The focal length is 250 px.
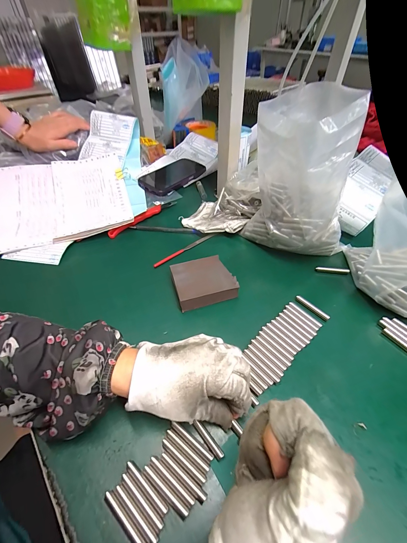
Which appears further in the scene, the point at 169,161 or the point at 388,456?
the point at 169,161

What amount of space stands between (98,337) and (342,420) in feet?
0.814

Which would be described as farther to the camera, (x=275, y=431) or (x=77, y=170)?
(x=77, y=170)

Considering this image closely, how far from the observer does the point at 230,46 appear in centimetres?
35.9

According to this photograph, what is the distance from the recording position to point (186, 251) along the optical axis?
1.391ft

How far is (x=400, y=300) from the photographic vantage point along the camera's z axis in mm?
317

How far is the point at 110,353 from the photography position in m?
0.228

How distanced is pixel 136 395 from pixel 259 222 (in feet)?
1.013

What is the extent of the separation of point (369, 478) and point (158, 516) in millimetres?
179

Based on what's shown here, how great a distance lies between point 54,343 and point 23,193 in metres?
0.422

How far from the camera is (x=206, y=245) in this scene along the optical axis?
17.27 inches

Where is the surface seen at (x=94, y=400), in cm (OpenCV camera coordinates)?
(-9.3, 11.0, 21.4)

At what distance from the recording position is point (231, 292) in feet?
1.113

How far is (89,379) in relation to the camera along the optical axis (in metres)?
0.206

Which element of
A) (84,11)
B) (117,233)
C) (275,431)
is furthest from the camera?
(84,11)

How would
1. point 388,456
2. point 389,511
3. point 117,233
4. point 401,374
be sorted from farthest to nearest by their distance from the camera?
point 117,233, point 401,374, point 388,456, point 389,511

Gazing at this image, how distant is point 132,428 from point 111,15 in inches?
27.23

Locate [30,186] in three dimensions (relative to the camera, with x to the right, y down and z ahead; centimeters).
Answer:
(-35.8, -17.7, 51.9)

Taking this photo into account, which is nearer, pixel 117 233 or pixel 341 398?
pixel 341 398

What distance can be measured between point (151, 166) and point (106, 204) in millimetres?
165

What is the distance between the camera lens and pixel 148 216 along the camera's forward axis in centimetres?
49.1

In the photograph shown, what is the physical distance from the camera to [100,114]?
23.26 inches

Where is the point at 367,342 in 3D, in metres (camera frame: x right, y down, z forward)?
(0.201, 0.087, 0.307)
